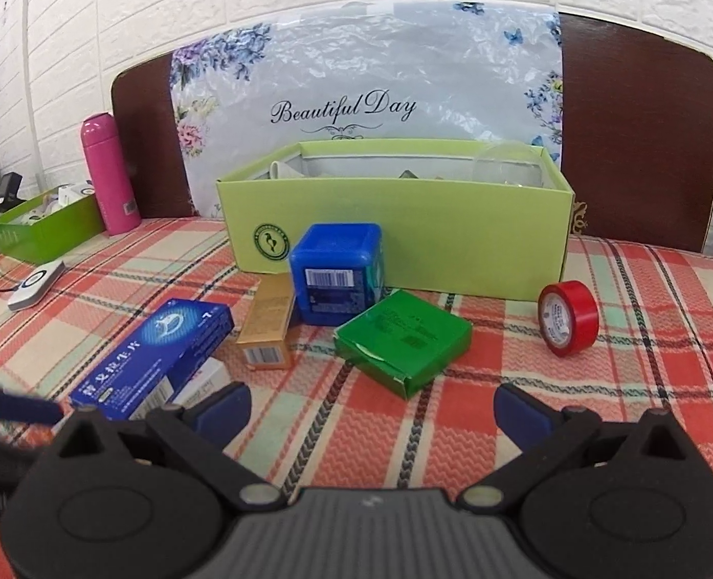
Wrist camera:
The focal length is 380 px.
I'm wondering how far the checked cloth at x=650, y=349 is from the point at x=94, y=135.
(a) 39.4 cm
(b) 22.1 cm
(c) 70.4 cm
c

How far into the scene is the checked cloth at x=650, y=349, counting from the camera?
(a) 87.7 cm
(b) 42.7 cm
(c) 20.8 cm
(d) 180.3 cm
c

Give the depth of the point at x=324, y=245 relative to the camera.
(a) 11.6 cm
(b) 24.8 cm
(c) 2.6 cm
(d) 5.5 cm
b

